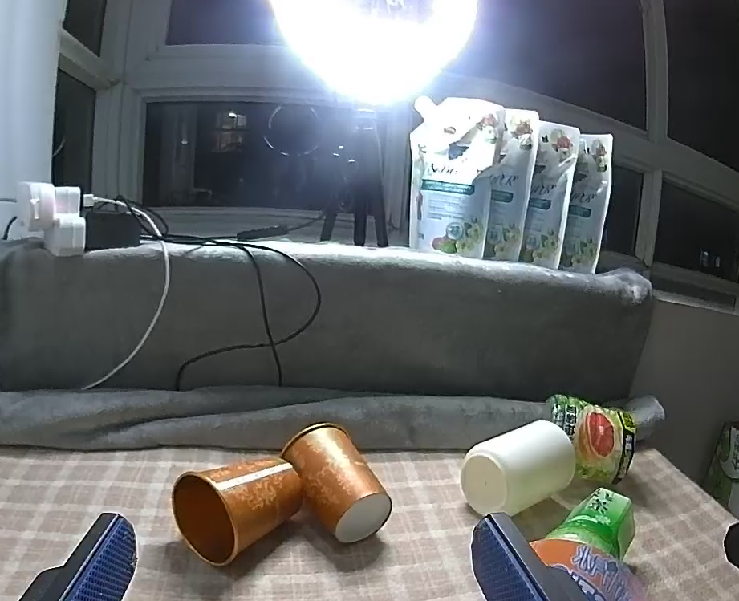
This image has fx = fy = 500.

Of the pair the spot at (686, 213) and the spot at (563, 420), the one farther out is the spot at (686, 213).
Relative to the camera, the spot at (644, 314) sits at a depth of 56 centimeters.
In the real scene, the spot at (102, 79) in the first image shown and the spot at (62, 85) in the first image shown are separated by 14 centimeters, point to point.
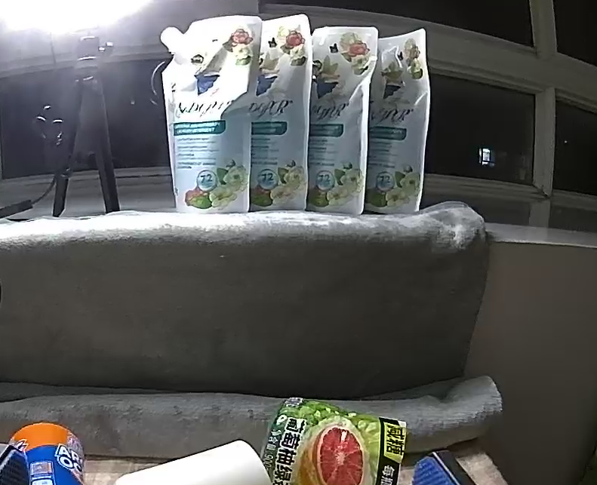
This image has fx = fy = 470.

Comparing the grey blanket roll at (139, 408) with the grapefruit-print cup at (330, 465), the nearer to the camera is the grapefruit-print cup.
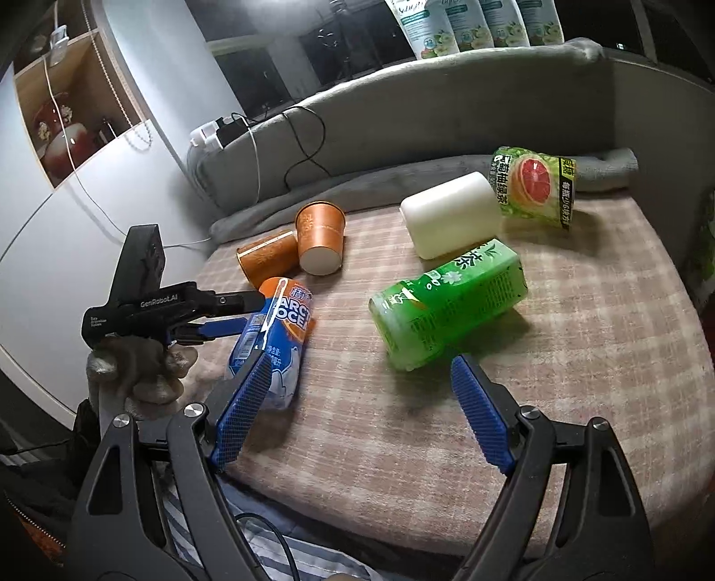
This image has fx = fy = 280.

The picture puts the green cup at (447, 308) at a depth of 17 centimeters.
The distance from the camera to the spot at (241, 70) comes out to 70 centimeters.
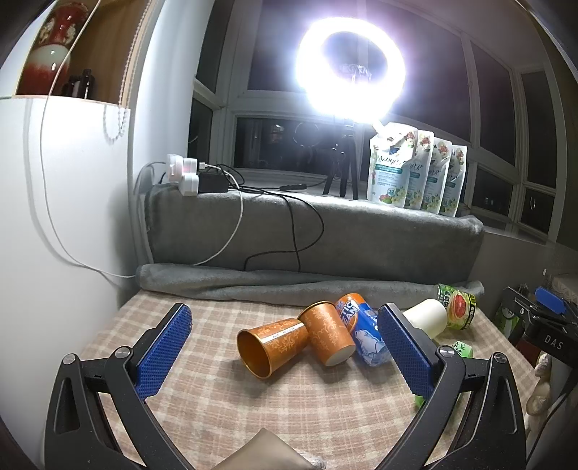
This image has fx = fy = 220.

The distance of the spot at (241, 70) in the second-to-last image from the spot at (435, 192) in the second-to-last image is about 95 centimeters.
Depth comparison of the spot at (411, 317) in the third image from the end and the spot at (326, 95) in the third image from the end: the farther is the spot at (326, 95) in the third image from the end.
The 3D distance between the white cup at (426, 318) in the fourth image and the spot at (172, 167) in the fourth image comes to 48 centimeters.
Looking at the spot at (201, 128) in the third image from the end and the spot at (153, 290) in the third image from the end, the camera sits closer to the spot at (153, 290) in the third image from the end.
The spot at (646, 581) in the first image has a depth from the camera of 29 centimeters.
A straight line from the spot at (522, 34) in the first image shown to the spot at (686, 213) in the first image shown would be 79 centimeters long.
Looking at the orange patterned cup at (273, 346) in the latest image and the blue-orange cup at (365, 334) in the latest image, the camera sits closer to the orange patterned cup.
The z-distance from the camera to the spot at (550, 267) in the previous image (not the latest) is 21 centimeters.
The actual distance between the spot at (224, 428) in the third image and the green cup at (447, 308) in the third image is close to 14 centimeters.
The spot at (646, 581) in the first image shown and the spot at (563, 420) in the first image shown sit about 17 centimeters from each other.
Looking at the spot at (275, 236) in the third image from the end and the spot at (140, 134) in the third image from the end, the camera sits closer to the spot at (275, 236) in the third image from the end.
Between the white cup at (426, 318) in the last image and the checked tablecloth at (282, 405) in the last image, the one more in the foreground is the checked tablecloth.
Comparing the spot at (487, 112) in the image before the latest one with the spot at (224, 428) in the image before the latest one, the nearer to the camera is the spot at (224, 428) in the image before the latest one.
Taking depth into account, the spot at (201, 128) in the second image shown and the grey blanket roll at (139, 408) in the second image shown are 27 centimeters apart.
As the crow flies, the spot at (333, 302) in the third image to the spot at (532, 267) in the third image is 20 centimeters.
